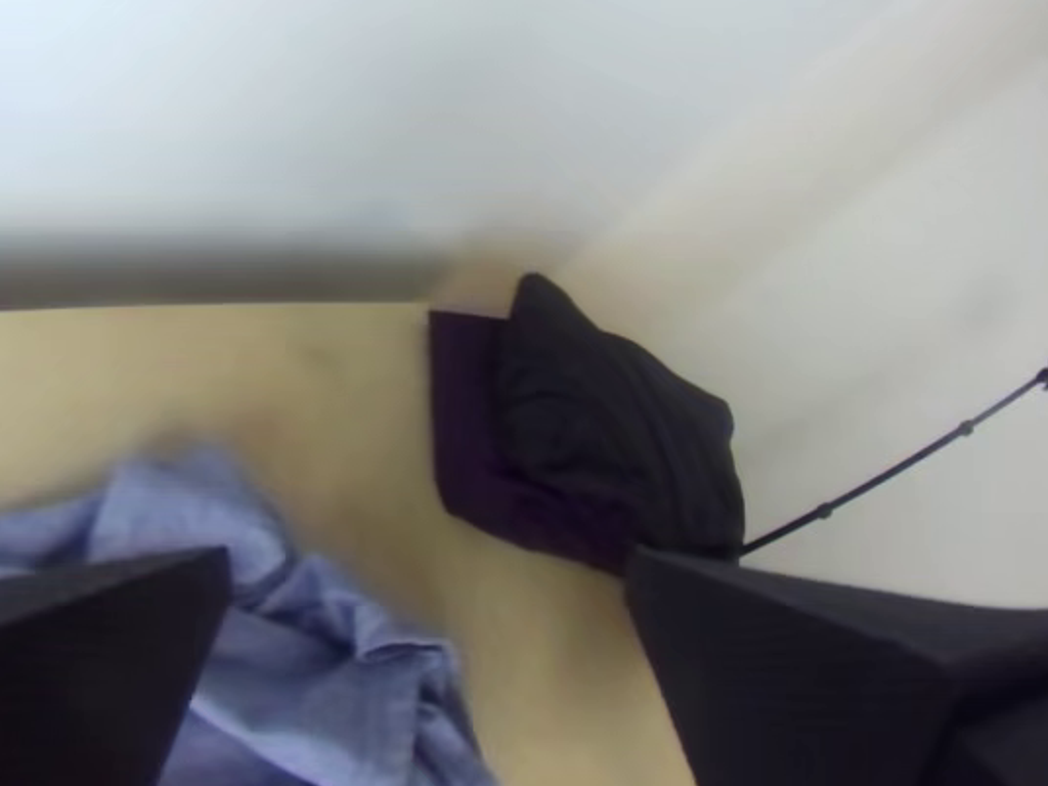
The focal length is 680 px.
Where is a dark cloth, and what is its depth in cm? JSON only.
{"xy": [581, 440], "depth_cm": 42.2}
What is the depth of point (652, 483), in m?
0.446
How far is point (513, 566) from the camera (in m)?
0.449
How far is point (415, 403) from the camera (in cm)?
47.1
